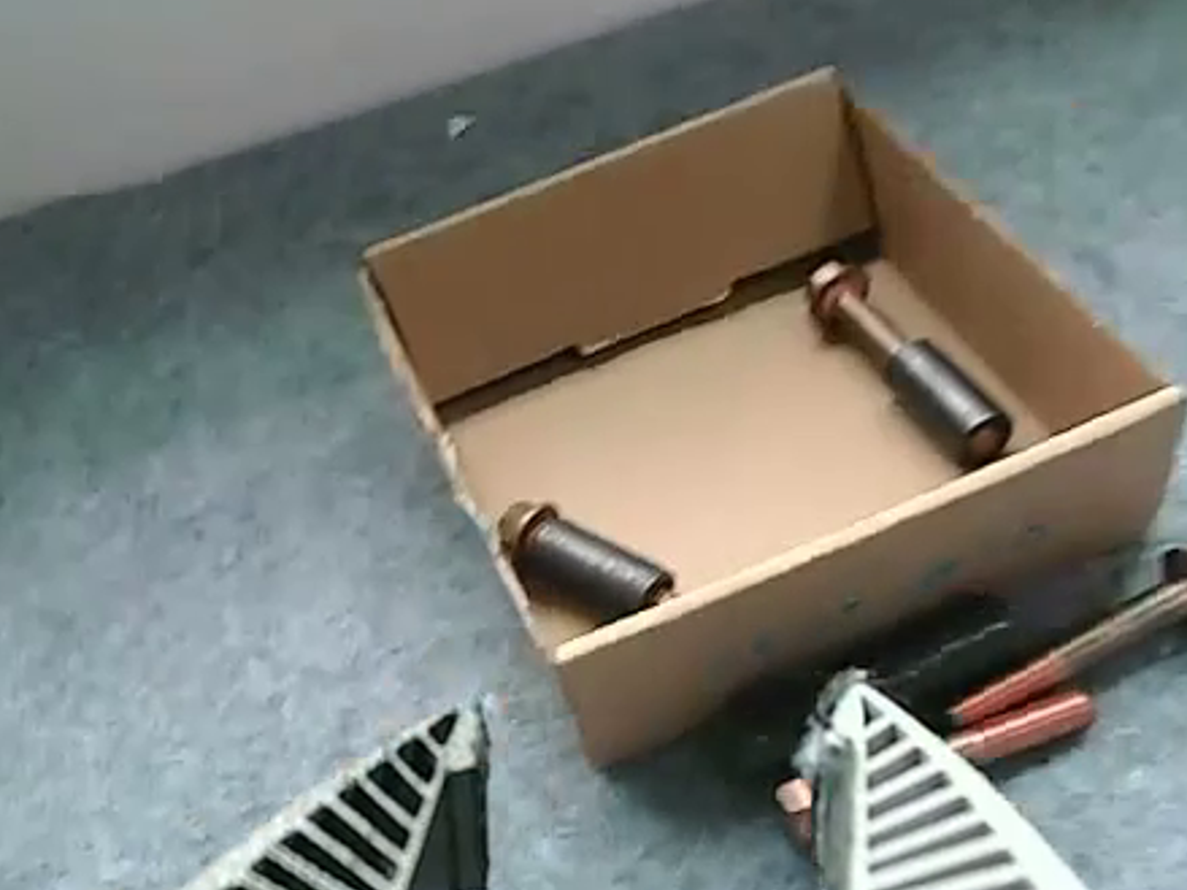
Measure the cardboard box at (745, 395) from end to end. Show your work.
True size ≈ 16.0 cm
Edges: (474, 513), (1042, 268)
Size in the image = √((1042 - 474)² + (513 - 268)²) = 619 px
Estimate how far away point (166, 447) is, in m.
0.386
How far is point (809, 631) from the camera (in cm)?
27.7
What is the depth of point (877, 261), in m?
0.374
